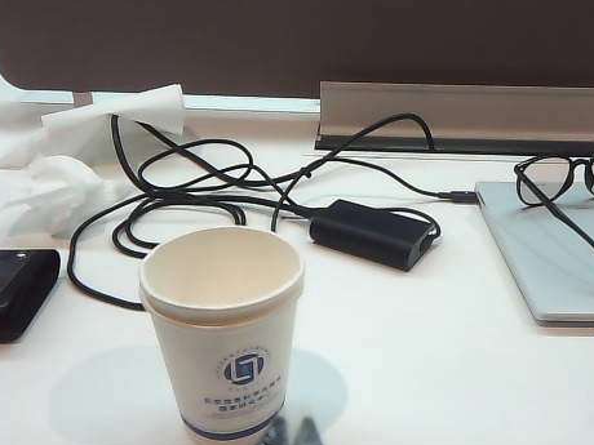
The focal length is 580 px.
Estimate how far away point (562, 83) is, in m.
0.756
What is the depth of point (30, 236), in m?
0.479
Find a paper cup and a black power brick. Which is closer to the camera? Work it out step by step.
Paper cup: pixel (218, 286), depth: about 30.7 cm
Black power brick: pixel (385, 236), depth: about 45.1 cm
Depths: 30.7 < 45.1
Answer: paper cup
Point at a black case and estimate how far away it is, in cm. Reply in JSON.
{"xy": [7, 284], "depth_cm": 37.1}
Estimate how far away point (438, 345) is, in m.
0.370
